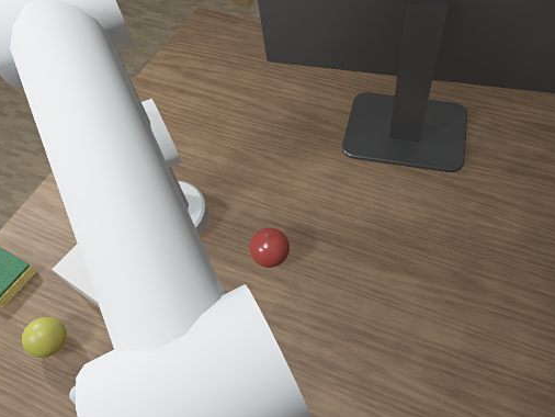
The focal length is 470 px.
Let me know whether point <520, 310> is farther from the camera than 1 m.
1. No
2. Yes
1. No
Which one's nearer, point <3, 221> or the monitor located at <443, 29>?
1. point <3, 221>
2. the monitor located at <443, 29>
2. the monitor located at <443, 29>
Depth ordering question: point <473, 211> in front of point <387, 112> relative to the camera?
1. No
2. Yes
2. Yes
